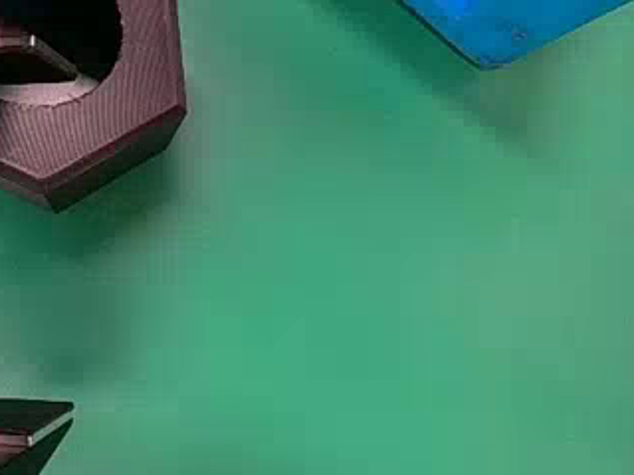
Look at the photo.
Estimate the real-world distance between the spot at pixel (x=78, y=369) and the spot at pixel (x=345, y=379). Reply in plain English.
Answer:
From the spot at pixel (x=78, y=369) to the spot at pixel (x=345, y=379) it is 12 cm.
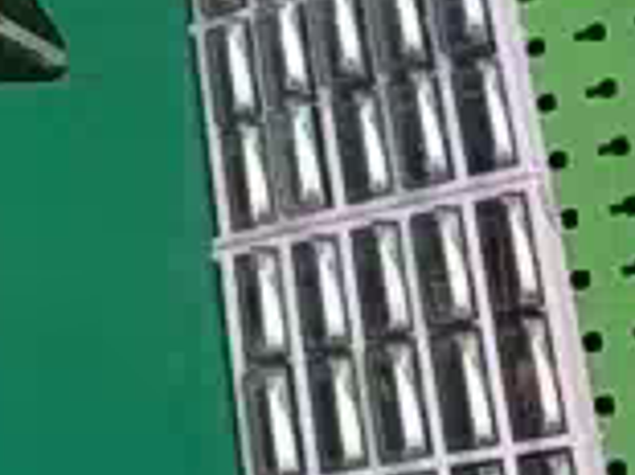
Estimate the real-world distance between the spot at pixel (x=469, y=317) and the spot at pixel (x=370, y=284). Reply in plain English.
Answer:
From the spot at pixel (x=469, y=317) to the spot at pixel (x=370, y=284) it is 7 cm.
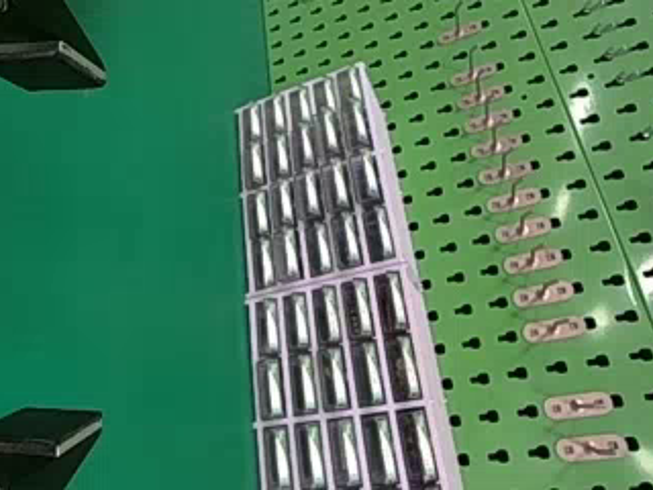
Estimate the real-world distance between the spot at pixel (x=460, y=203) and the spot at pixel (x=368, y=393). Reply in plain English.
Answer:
From the spot at pixel (x=460, y=203) to the spot at pixel (x=368, y=393) it is 35 cm.
